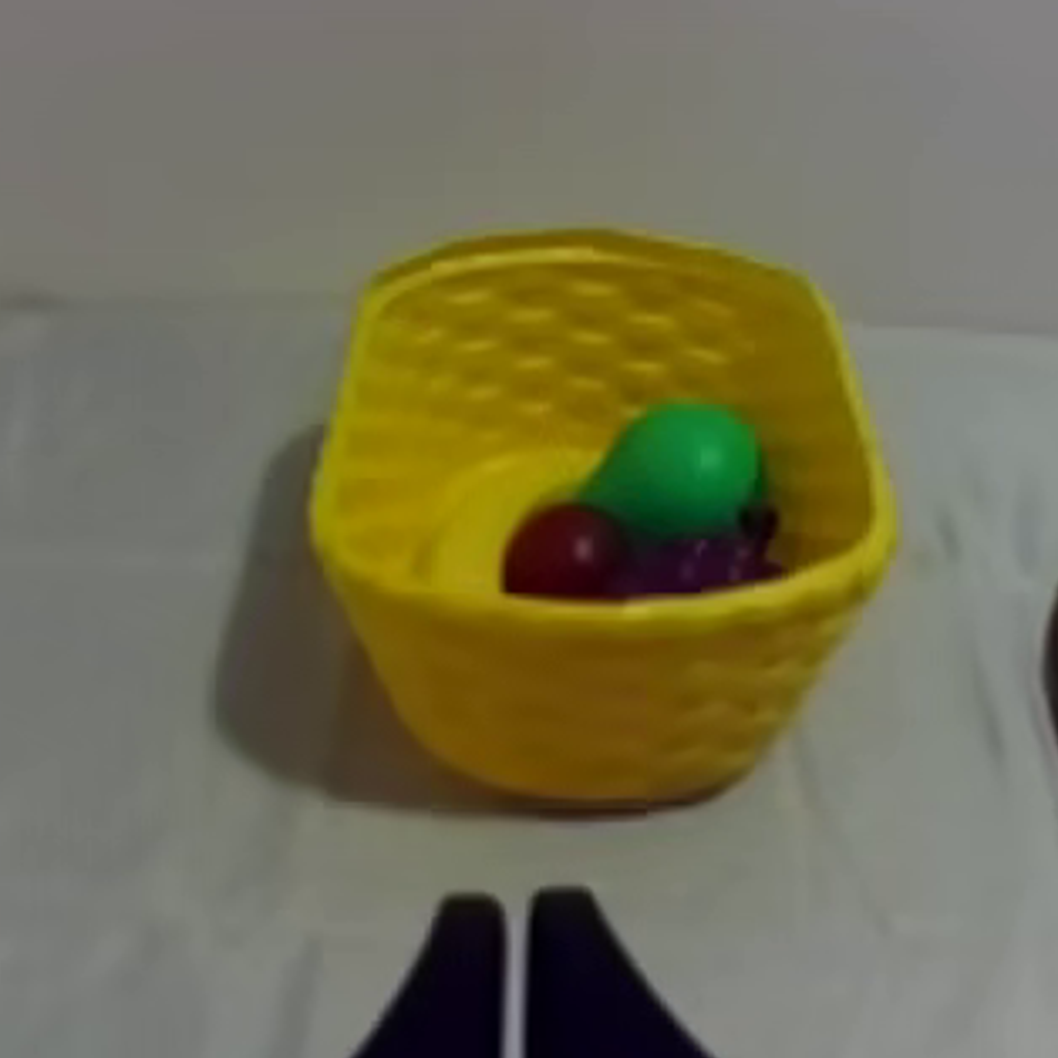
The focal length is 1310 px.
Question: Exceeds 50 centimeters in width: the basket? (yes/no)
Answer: No

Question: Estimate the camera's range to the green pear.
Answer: 49.7 centimeters

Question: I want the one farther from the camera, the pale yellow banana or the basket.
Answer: The pale yellow banana

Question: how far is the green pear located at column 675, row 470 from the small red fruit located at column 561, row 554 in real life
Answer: 5.7 centimeters

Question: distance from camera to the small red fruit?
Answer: 48.4 centimeters

